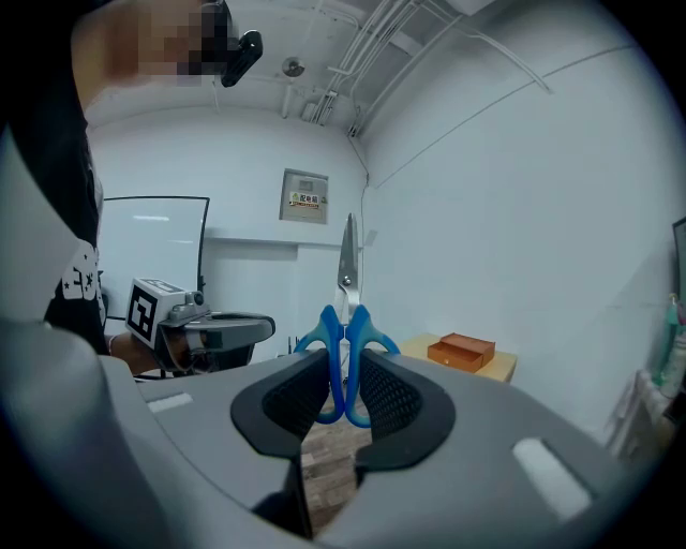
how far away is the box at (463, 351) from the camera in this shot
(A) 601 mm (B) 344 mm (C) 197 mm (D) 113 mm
A
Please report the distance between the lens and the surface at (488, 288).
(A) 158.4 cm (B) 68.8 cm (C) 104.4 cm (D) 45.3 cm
B
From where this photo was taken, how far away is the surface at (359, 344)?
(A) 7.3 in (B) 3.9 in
B
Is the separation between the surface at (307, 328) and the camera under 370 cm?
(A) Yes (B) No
A
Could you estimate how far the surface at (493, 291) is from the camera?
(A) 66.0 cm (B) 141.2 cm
A
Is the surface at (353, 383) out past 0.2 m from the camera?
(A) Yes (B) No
B
